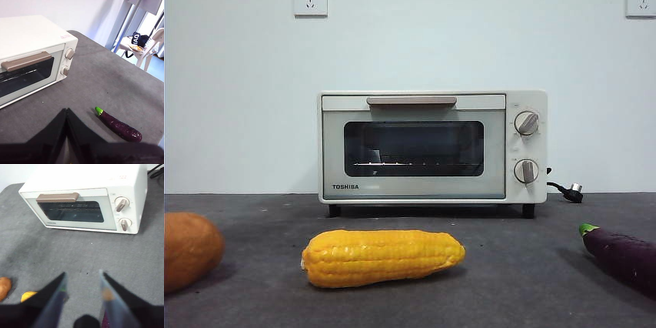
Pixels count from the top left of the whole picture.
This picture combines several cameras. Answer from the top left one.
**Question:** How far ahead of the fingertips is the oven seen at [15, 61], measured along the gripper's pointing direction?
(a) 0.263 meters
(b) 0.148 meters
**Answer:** (a) 0.263 meters

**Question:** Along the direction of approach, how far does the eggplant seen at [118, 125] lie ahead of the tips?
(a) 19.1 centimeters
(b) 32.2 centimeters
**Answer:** (b) 32.2 centimeters

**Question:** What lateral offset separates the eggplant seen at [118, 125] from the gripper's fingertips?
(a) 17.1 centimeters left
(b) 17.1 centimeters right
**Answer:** (b) 17.1 centimeters right

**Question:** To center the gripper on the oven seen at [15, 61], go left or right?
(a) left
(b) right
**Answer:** (a) left

